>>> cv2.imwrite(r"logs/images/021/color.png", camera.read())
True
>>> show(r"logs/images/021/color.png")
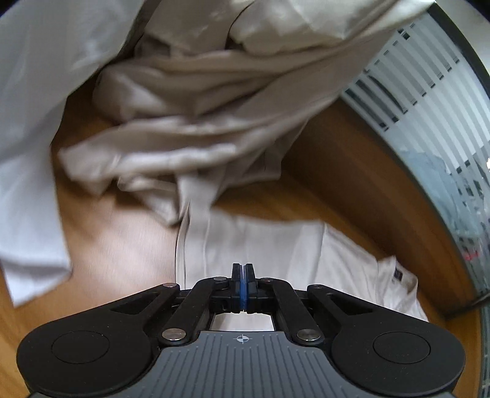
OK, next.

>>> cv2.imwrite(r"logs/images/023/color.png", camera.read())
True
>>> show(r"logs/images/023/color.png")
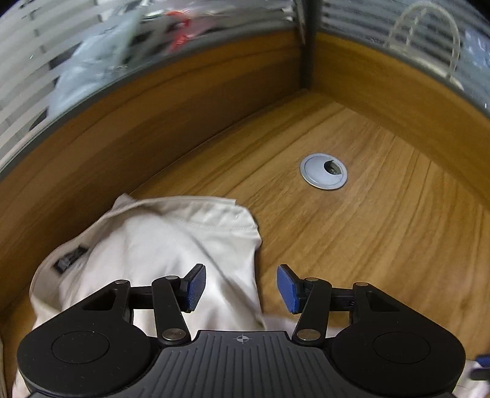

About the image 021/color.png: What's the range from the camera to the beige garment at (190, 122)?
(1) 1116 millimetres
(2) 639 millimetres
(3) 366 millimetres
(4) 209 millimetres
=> (4)
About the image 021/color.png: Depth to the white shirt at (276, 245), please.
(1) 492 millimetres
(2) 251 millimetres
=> (2)
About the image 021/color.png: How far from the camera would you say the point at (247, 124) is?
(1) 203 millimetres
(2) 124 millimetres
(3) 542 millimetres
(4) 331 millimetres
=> (1)
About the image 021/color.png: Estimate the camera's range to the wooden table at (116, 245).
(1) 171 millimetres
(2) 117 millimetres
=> (1)
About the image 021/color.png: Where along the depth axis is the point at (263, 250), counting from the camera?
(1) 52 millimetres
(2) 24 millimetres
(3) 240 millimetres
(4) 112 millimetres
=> (3)
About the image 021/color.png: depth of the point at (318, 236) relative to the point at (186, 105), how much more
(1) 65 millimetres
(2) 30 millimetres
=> (1)
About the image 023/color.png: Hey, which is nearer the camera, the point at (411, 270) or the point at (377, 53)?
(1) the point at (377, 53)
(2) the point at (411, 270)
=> (2)
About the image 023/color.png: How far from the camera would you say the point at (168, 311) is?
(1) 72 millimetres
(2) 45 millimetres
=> (1)
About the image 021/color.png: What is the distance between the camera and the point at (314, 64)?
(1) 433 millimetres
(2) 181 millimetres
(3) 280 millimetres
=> (2)
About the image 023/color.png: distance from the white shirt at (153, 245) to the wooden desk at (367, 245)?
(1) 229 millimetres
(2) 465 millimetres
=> (1)
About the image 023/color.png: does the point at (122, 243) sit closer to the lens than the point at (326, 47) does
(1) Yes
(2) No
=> (1)
